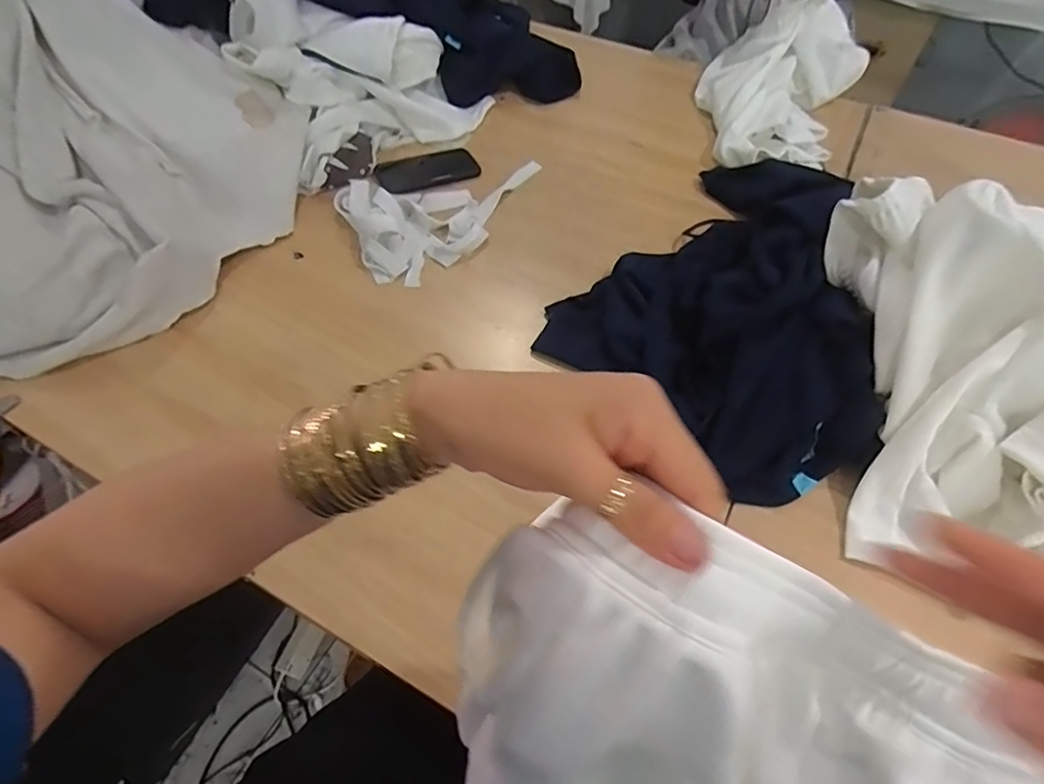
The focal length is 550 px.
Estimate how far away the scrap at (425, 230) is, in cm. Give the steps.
Opposite edges: (334, 195), (537, 172)
True size ~ 28.3 cm
Size in the image = sqrt((537 - 334)**2 + (195 - 172)**2) = 204 px
Depth = focal length * true size / size in the image = 550 * 28.3 / 204 = 76.3 cm
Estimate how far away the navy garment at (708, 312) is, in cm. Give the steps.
Opposite edges: (531, 346), (873, 346)
True size ~ 36.7 cm
Size in the image = 873 - 531 = 342 px
Depth = focal length * true size / size in the image = 550 * 36.7 / 342 = 59.0 cm
